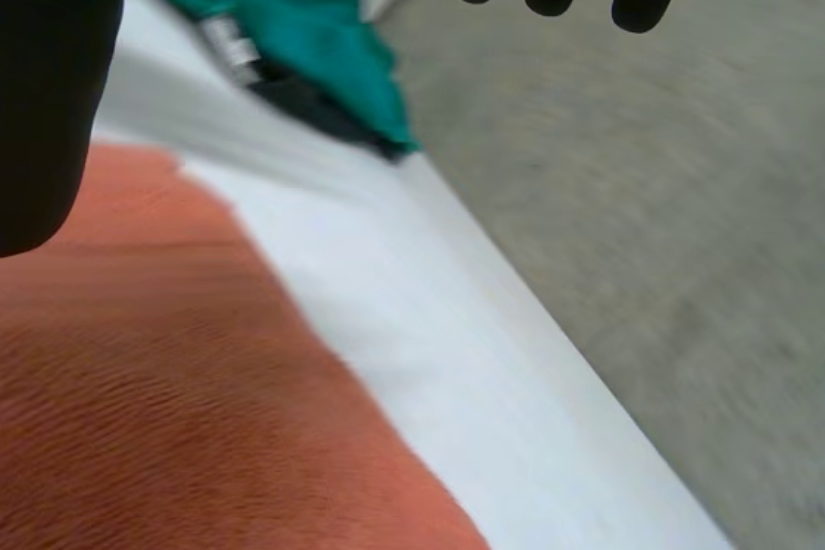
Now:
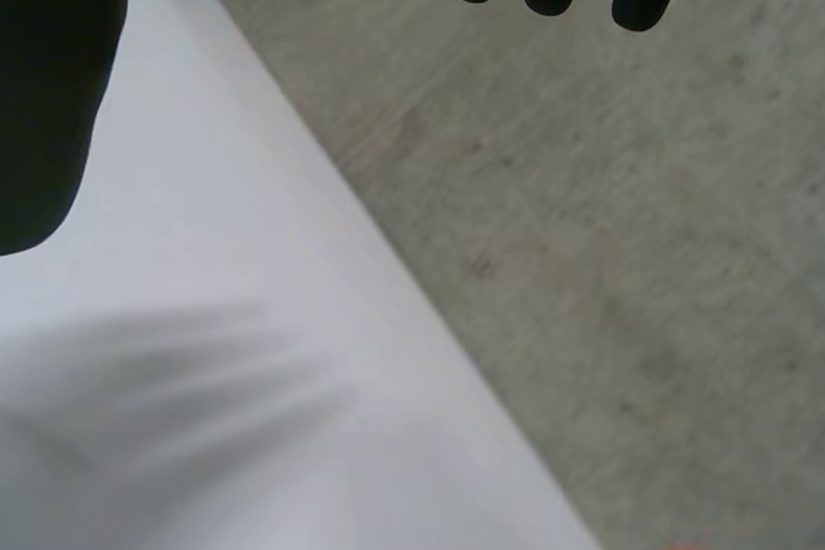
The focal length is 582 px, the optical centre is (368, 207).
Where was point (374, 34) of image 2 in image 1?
[624, 206]
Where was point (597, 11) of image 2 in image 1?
out of view
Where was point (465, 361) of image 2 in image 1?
out of view
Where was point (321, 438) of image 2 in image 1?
out of view
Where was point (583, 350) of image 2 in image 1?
out of view
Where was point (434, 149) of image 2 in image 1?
[722, 350]
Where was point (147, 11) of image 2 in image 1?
[402, 225]
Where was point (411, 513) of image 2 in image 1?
out of view
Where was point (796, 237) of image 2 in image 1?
out of view
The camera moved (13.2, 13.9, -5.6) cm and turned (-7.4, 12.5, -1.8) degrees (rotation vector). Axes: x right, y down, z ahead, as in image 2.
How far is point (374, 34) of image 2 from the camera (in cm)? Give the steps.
In image 1: (624, 206)
Lens distortion: small
Corrected for the turn = (624, 206) rotated by (7.4, -12.5, 1.8) degrees = (486, 138)
Disparity in x = 486 - 374 = 112 px
Pixels from centre = 486 - 368 = 118 px
Depth = (focal length * move right - pixels from centre * move ahead) / disparity = (582 * 13.2 - 118 * (-5.6)) / 112 = (7682.4 - (-660.8)) / 112 = 8343.2 / 112 = 74.5 cm
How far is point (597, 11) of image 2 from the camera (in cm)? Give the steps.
In image 1: out of view, so can't triangulate
Estimated depth ~ 62.7 cm
